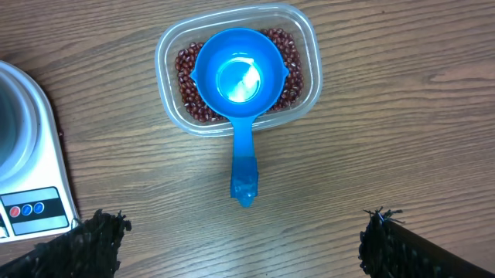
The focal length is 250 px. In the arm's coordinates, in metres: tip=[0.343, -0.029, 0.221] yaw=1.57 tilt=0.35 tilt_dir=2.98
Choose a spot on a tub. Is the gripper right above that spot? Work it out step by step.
Tub: pixel (305, 46)
Where the gripper would land: (236, 160)
Error right in the picture ≈ 0.069 m
Error up in the picture ≈ 0.113 m
Picture right, in the arm's axes = (cos(yaw), sin(yaw)) = (cos(1.57), sin(1.57)) = (0.001, 1.000)
Picture up, in the arm's axes = (-sin(yaw), cos(yaw)) = (-1.000, 0.001)
Move = error right * picture right + error up * picture up = 0.069 * (0.001, 1.000) + 0.113 * (-1.000, 0.001) = (-0.113, 0.069) m
New position = tip + move = (0.343, -0.029) + (-0.113, 0.069) = (0.230, 0.040) m
Distance to move = sqrt((-0.113)^2 + 0.069^2) = 0.132 m
Lined up (within 0.02 m)? 0.132 >= 0.02, so no
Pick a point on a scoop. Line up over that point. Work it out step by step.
Scoop: pixel (240, 77)
Where the gripper would land: (236, 160)
Error right in the picture ≈ 0.004 m
Error up in the picture ≈ 0.085 m
Picture right, in the arm's axes = (cos(yaw), sin(yaw)) = (cos(1.57), sin(1.57)) = (0.001, 1.000)
Picture up, in the arm's axes = (-sin(yaw), cos(yaw)) = (-1.000, 0.001)
Move = error right * picture right + error up * picture up = 0.004 * (0.001, 1.000) + 0.085 * (-1.000, 0.001) = (-0.085, 0.004) m
New position = tip + move = (0.343, -0.029) + (-0.085, 0.004) = (0.258, -0.025) m
Distance to move = sqrt((-0.085)^2 + 0.004^2) = 0.085 m
Lined up before moving (within 0.02 m)? 0.085 >= 0.02, so no
